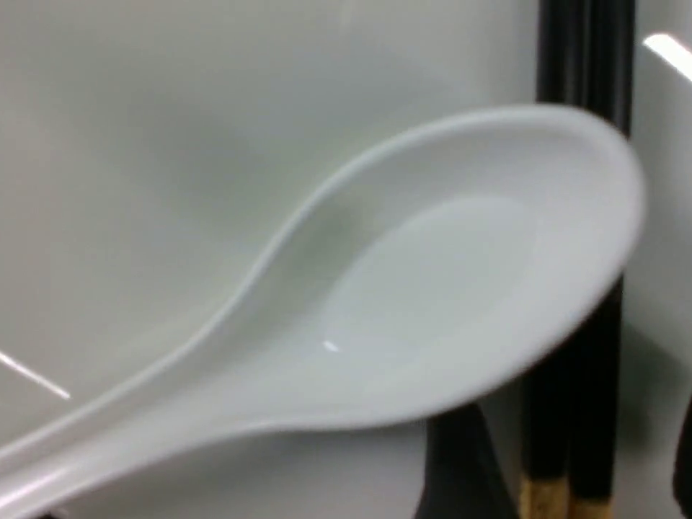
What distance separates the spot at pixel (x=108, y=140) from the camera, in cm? Around 11.7 centimetres.
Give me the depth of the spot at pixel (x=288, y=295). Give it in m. Estimated at 0.127 metres.
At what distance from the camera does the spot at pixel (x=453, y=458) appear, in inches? Approximately 3.6 inches.
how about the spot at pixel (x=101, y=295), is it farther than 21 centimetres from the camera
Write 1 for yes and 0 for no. 0
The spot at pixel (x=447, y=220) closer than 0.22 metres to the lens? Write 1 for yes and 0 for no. 1
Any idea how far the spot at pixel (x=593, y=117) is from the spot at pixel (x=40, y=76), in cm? 9.4 centimetres or so.
